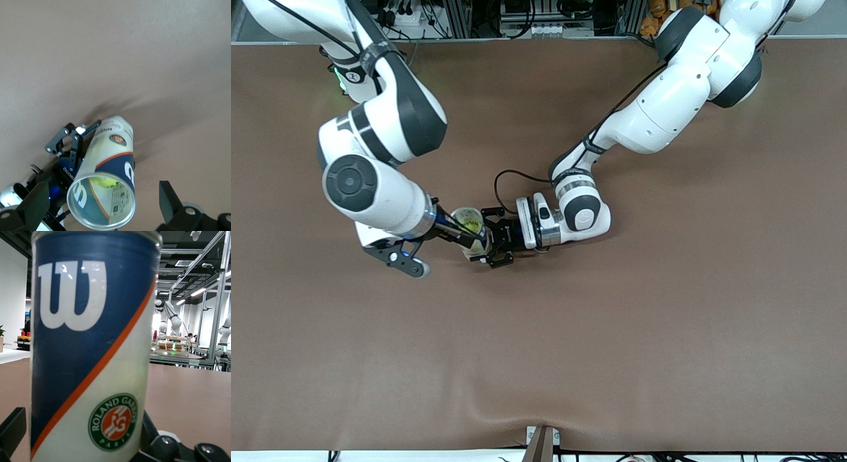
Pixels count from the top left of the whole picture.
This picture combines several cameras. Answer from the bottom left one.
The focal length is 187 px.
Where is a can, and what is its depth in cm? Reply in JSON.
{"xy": [91, 352], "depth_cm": 8.2}
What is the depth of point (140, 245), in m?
0.079
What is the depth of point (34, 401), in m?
0.096
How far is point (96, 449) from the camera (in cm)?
8.9
